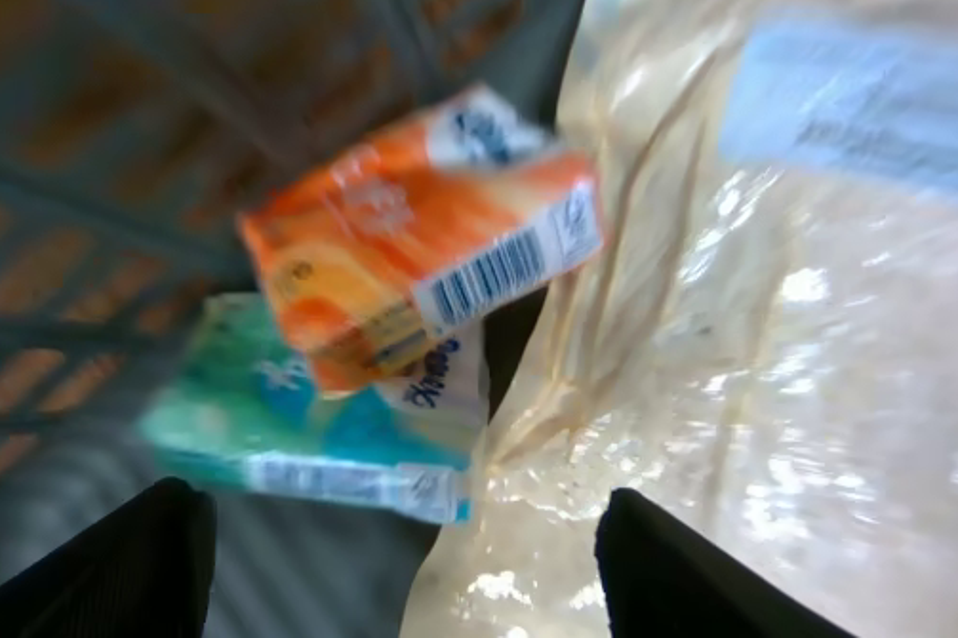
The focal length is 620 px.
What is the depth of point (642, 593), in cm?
8.1
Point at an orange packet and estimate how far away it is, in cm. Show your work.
Location: (442, 218)
Endpoints: (277, 317), (563, 147)
Span in pixels = √((563 − 277)² + (317 − 147)²) = 333 px
Actual span ≈ 7.3 cm
Depth = focal length × actual span / span in pixels = 620 × 7.3 / 333 = 13.6 cm
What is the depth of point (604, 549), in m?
0.095
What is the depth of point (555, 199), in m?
0.132
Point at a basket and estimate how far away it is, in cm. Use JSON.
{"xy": [58, 101], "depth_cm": 9.5}
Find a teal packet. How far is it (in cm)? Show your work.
Location: (370, 448)
Endpoints: (177, 377), (484, 428)
Span in pixels = √((484 − 177)² + (428 − 377)²) = 311 px
Actual span ≈ 7.1 cm
Depth = focal length × actual span / span in pixels = 620 × 7.1 / 311 = 14.2 cm
